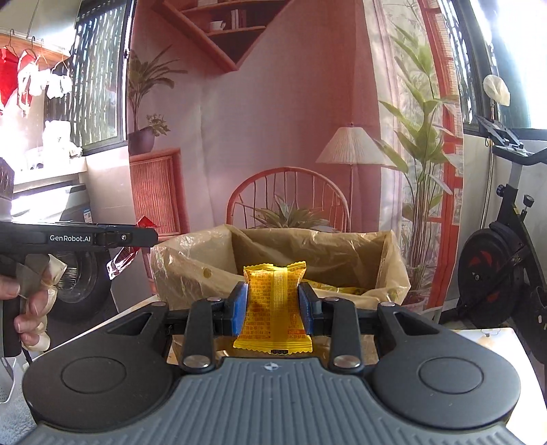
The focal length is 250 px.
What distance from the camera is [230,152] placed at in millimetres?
756

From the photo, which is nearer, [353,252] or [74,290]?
[353,252]

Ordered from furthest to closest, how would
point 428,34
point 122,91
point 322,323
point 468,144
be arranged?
point 122,91 → point 468,144 → point 428,34 → point 322,323

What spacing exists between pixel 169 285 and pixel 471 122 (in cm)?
170.1

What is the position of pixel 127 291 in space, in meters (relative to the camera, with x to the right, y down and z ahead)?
(-0.825, 0.379, 1.255)

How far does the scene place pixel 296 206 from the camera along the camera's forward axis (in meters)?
0.799

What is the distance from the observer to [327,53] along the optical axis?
670 mm

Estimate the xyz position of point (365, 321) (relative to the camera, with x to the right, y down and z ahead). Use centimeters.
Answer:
(3.5, 3.6, 8.6)

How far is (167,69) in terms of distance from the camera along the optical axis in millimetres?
677

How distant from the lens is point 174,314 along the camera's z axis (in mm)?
89

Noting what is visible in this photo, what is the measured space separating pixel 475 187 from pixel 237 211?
1261mm

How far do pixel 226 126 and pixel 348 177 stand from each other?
0.415m

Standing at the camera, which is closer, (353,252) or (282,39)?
(353,252)

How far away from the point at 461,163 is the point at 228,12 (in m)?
1.001

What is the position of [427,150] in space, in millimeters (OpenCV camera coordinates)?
(549, -264, 748)

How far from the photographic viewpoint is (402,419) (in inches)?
1.36

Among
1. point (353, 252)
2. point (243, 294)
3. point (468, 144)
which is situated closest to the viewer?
point (243, 294)

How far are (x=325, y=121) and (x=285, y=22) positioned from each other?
1.231ft

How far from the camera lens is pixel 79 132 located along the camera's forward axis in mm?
1278

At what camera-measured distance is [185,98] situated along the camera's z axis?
707 mm

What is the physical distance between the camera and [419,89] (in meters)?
0.692

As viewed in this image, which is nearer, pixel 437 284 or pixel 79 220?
pixel 437 284

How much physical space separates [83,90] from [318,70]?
5.254 feet
